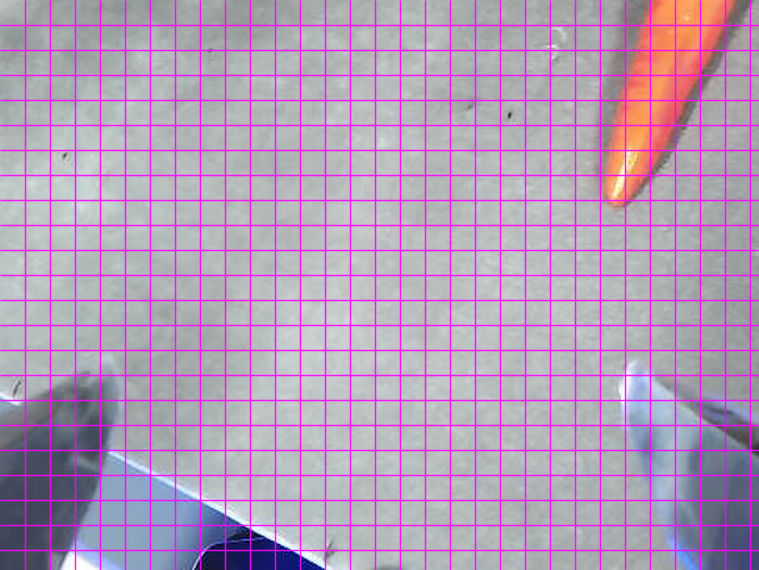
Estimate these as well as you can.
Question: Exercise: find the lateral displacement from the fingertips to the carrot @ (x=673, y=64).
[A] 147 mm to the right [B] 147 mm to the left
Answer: A

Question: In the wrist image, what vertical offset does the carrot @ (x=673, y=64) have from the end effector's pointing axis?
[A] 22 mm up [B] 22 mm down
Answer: A

